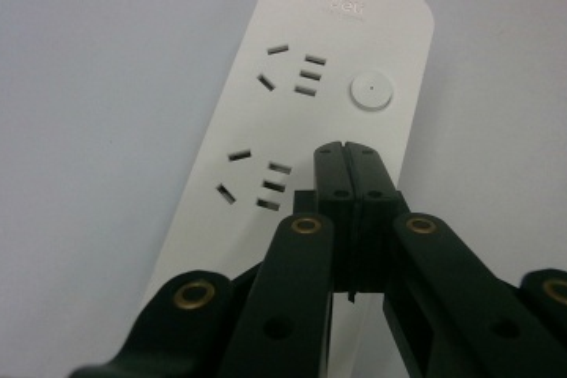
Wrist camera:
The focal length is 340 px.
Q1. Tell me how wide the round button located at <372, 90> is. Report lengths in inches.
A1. 0.6 inches

